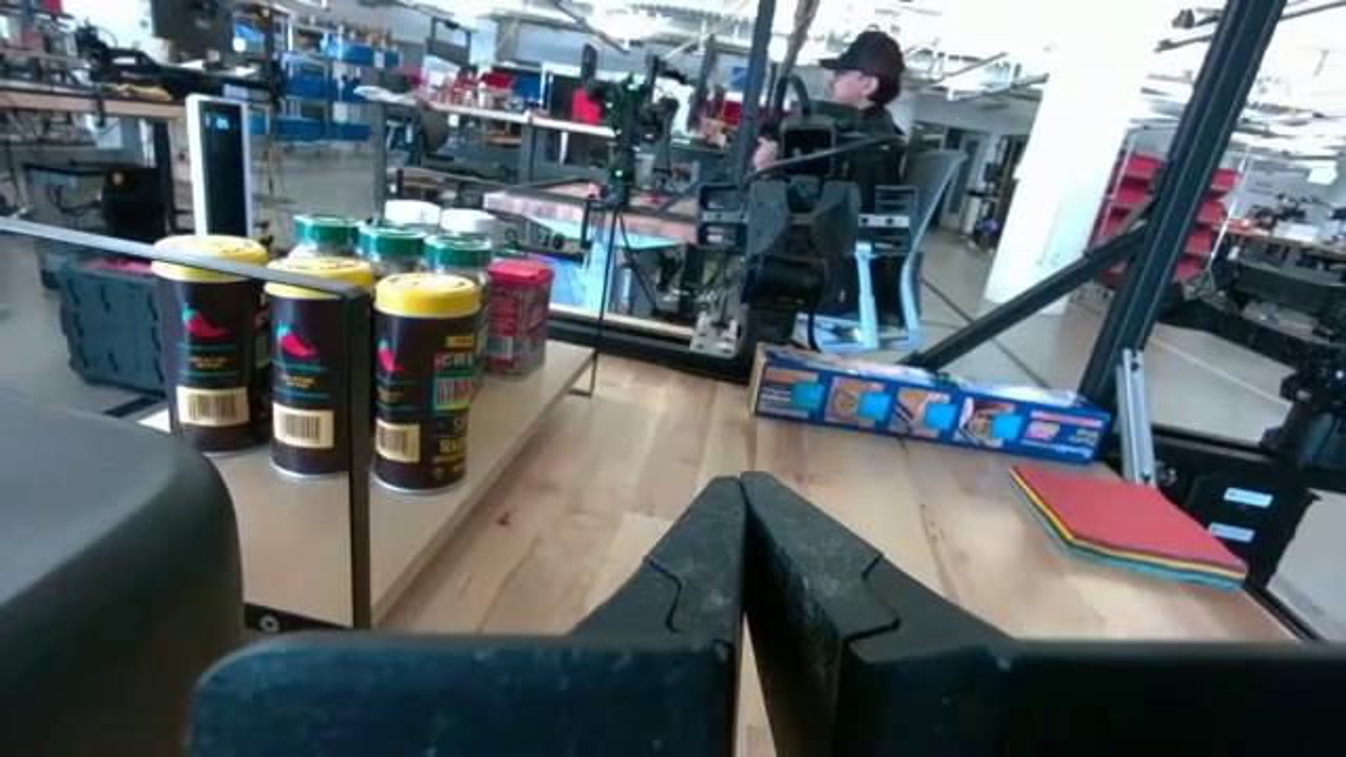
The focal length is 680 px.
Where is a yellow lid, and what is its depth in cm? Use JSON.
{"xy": [423, 295], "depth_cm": 32.6}
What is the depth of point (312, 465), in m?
0.357
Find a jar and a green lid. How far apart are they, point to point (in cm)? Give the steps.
Jar: pixel (324, 232), depth: about 44.8 cm
Green lid: pixel (455, 251), depth: about 44.7 cm
Gap across the image: about 8.8 cm
Depth gap = 44.8 - 44.7 = 0.1 cm
Straight-line distance = sqrt(gap across the image^2 + depth gap^2) = sqrt(8.8^2 + 0.1^2) = 8.8 cm
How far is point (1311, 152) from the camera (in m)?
3.155
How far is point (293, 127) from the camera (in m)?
3.298
